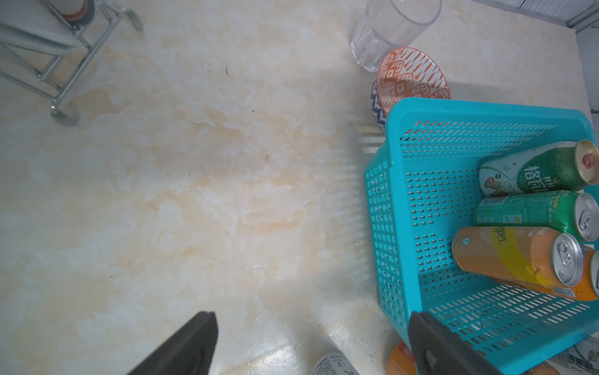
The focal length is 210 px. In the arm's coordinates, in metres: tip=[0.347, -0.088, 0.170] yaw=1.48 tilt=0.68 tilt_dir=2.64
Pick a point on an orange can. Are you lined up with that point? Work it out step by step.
Orange can: at (535, 255)
Spot straight below the gripper: (263, 263)
Offset right in the image ≈ 0.276 m
Offset up in the image ≈ 0.011 m
Image right, in the arm's axes = (cos(yaw), sin(yaw)) = (cos(1.48), sin(1.48)) = (0.091, 0.996)
Image up, in the arm's axes = (-sin(yaw), cos(yaw)) = (-0.996, 0.091)
Move = offset right × image right + offset up × image up = 0.276 × (0.091, 0.996) + 0.011 × (-0.996, 0.091) = (0.014, 0.276) m
Target = tip + move = (0.347, -0.088) + (0.014, 0.276) = (0.361, 0.188) m
Length of the move = √(0.014² + 0.276²) = 0.276 m
Lined up (within 0.02 m)? 0.276 ≥ 0.02, so no
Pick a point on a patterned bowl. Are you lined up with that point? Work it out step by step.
Patterned bowl: at (410, 76)
Spot straight below the gripper: (263, 263)
Offset right in the image ≈ 0.183 m
Offset up in the image ≈ 0.229 m
Image right, in the arm's axes = (cos(yaw), sin(yaw)) = (cos(1.48), sin(1.48)) = (0.091, 0.996)
Image up, in the arm's axes = (-sin(yaw), cos(yaw)) = (-0.996, 0.091)
Move = offset right × image right + offset up × image up = 0.183 × (0.091, 0.996) + 0.229 × (-0.996, 0.091) = (-0.211, 0.203) m
Target = tip + move = (0.347, -0.088) + (-0.211, 0.203) = (0.136, 0.115) m
Length of the move = √((-0.211)² + 0.203²) = 0.293 m
Lined up (within 0.02 m)? 0.293 ≥ 0.02, so no
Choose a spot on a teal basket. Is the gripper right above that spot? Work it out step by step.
Teal basket: at (516, 324)
Spot straight below the gripper: (263, 263)
Offset right in the image ≈ 0.300 m
Offset up in the image ≈ -0.071 m
Image right, in the arm's axes = (cos(yaw), sin(yaw)) = (cos(1.48), sin(1.48)) = (0.091, 0.996)
Image up, in the arm's axes = (-sin(yaw), cos(yaw)) = (-0.996, 0.091)
Move = offset right × image right + offset up × image up = 0.300 × (0.091, 0.996) + (-0.071) × (-0.996, 0.091) = (0.098, 0.292) m
Target = tip + move = (0.347, -0.088) + (0.098, 0.292) = (0.445, 0.204) m
Length of the move = √(0.098² + 0.292²) = 0.308 m
Lined up (within 0.02 m)? 0.308 ≥ 0.02, so no
